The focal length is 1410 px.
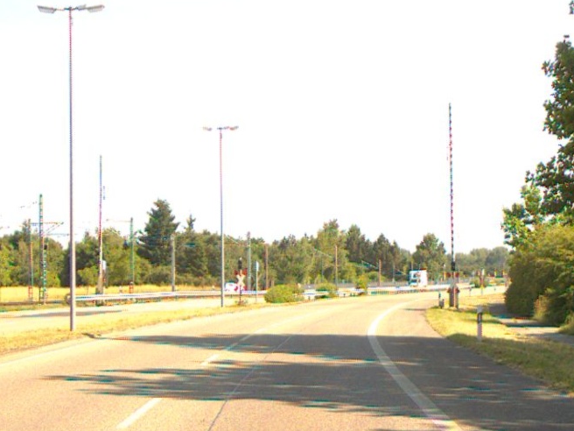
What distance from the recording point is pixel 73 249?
150ft

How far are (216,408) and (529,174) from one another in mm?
19716

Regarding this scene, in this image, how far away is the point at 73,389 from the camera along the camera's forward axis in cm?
2036

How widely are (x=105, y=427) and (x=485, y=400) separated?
6.10m

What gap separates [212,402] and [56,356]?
11223 mm

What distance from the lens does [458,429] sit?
1502cm

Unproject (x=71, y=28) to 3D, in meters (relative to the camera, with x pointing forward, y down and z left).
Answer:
(45.92, -5.70, 6.94)

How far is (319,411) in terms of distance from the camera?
56.5 ft

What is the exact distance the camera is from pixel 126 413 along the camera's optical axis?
1670 cm

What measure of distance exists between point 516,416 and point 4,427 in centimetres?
600

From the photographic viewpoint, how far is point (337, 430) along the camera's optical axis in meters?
14.9

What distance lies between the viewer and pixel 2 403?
18.0 metres

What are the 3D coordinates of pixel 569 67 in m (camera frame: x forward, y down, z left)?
(34.25, -3.39, -6.83)

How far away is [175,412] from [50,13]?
3120cm

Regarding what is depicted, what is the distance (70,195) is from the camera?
45612mm

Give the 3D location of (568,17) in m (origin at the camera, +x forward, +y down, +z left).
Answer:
(37.07, -4.94, -7.38)

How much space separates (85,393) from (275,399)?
271cm

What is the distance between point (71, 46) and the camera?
151 feet
